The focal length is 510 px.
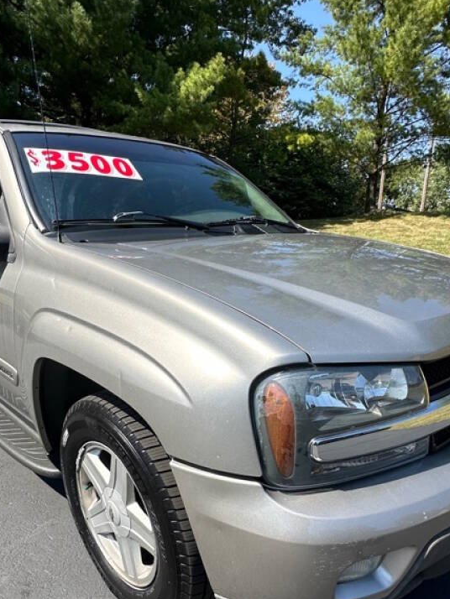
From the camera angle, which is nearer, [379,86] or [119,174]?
[119,174]

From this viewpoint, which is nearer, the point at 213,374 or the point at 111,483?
the point at 213,374

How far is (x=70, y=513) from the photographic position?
2494 millimetres

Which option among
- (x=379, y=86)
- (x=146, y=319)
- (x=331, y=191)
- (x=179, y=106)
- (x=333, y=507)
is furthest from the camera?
(x=331, y=191)

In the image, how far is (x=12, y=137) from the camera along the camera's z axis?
8.75 feet

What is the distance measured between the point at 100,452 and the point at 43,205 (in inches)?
45.9

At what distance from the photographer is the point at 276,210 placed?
344cm

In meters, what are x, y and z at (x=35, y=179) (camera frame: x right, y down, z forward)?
(-0.88, -0.54, 2.48)

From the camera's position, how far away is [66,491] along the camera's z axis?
2.02 m

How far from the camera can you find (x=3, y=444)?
2360 mm

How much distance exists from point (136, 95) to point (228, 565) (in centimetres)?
1393

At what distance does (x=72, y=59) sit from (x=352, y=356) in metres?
14.5

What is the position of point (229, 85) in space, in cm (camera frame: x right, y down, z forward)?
(12, -606, 1580)

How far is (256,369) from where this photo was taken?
131 cm

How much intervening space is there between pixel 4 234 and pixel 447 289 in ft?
6.13

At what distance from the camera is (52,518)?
2.45 meters

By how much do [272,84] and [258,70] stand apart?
1.01 metres

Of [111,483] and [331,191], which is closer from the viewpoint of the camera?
[111,483]

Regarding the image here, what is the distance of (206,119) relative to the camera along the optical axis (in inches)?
571

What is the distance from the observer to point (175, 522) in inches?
57.3

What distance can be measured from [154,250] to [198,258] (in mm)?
225

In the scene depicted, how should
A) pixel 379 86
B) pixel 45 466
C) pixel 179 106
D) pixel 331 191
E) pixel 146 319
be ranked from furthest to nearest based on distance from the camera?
pixel 331 191 → pixel 379 86 → pixel 179 106 → pixel 45 466 → pixel 146 319

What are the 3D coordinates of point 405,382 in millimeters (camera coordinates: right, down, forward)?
(512, 243, 1445)
